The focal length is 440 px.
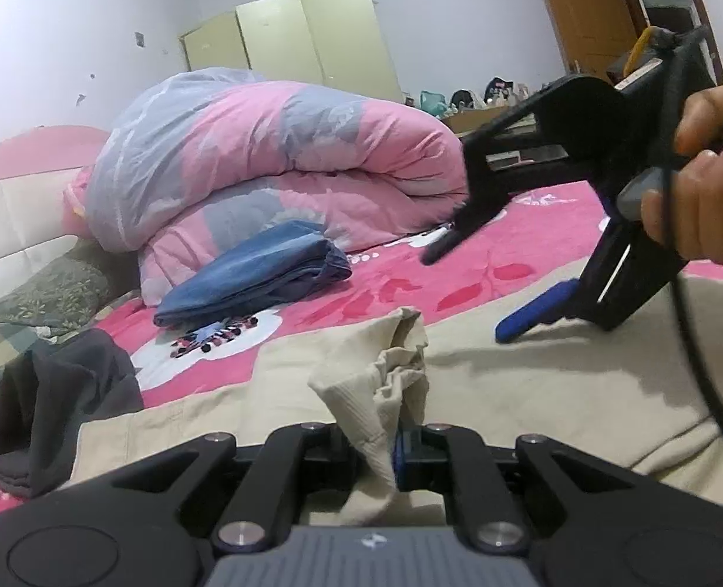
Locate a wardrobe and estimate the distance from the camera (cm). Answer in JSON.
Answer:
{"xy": [303, 38], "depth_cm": 201.6}

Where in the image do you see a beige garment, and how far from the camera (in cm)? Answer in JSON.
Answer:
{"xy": [575, 383], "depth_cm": 20.3}

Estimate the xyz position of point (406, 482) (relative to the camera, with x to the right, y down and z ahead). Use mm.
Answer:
(11, 46, 98)

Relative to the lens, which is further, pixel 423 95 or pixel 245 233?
pixel 423 95

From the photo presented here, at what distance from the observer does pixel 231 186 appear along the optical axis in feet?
2.506

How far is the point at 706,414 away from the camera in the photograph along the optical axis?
0.137m

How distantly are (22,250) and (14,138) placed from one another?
36.5cm

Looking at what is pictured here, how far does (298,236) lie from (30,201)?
0.821 m

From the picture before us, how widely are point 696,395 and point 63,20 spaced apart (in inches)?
77.15

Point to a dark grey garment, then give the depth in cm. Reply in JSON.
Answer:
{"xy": [50, 406], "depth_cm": 24.9}

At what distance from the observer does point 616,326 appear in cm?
22.9

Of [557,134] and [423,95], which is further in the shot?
[423,95]

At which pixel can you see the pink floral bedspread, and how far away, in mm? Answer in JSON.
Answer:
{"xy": [427, 279], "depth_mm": 515}

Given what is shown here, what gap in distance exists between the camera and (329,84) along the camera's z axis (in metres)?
2.103

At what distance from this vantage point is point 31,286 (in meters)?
0.716

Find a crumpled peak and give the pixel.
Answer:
(379, 372)

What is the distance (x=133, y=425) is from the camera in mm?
254

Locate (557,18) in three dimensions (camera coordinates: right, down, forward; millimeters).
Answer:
(1099, -1576, 1947)

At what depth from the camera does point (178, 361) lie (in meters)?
0.465

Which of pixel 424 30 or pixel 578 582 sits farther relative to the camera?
pixel 424 30

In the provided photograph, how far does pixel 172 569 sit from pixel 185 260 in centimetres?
77.2

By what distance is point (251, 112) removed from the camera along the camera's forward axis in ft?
2.404

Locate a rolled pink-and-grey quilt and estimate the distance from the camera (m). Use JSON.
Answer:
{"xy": [263, 154], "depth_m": 0.729}
